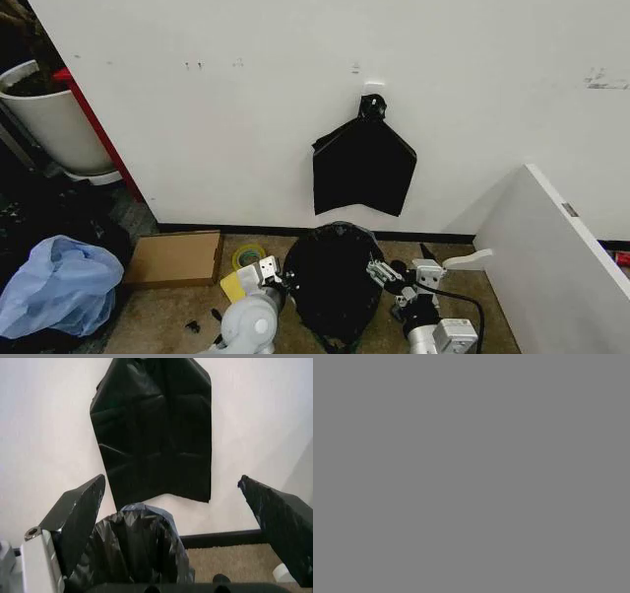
[request] Could you estimate how far the spot at 238,498 is from the camera? Answer in centimeters. Use a full sentence.
[reply] Relative to the camera, the spot at 238,498 sits at a depth of 52.1 centimeters.
[request] Could you estimate how far the spot at 41,375 is from the camera? Answer in centimeters. Use a full sentence.
[reply] Relative to the camera, the spot at 41,375 sits at a depth of 41.0 centimeters.
[request] Could you estimate how far the spot at 21,470 is from the camera? Answer in centimeters. Use a full sentence.
[reply] Relative to the camera, the spot at 21,470 sits at a depth of 53.3 centimeters.
[request] Could you estimate how far the spot at 250,452 is from the camera? Answer in centimeters. Use a full sentence.
[reply] Relative to the camera, the spot at 250,452 sits at a depth of 45.5 centimeters.
[request] Could you estimate how far the spot at 25,453 is from the camera? Answer in centimeters. Use a full sentence.
[reply] Relative to the camera, the spot at 25,453 sits at a depth of 50.5 centimeters.
